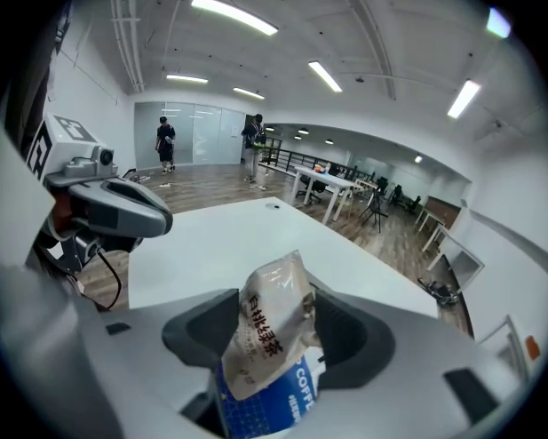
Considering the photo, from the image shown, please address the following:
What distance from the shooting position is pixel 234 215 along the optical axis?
450 mm

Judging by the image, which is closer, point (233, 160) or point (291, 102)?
point (291, 102)

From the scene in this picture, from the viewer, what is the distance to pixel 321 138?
480.4cm

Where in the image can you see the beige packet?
[273,328]

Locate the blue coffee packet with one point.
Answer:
(275, 398)

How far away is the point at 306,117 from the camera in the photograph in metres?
4.016

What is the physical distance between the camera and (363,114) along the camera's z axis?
2.793 m

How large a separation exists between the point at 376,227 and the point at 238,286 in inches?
126.70

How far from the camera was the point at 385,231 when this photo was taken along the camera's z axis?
2437mm

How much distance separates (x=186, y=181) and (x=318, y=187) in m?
3.092

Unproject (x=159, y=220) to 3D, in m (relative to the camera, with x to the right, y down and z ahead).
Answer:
(-0.097, 0.000, 0.094)

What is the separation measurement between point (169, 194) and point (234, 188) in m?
1.370

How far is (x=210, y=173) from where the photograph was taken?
148.68 inches

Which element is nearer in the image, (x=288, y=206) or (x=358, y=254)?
(x=358, y=254)

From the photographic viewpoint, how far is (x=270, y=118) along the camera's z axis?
512.1cm

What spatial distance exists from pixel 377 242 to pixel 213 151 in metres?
5.874

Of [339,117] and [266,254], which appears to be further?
[339,117]

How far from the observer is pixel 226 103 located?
4.104 metres

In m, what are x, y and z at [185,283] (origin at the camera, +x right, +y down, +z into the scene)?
(-0.164, 0.116, 0.207)
